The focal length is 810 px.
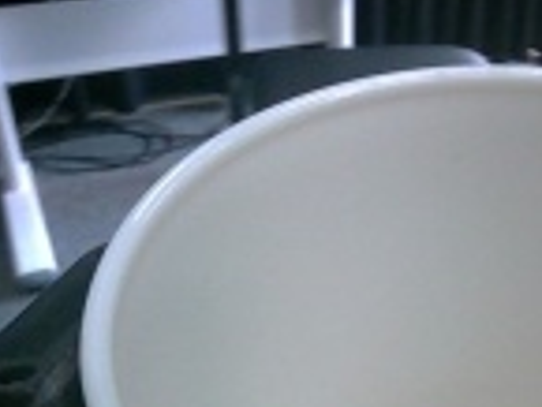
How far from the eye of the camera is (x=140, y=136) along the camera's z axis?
2.037 m

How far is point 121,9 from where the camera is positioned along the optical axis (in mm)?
1746

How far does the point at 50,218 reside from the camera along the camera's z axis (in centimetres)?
172.8

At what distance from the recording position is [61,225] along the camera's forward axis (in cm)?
170.9

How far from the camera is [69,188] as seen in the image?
1.837 meters

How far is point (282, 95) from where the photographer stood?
1.137m

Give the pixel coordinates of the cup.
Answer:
(540, 382)

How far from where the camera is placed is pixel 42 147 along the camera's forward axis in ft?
6.569

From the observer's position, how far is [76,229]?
66.44 inches
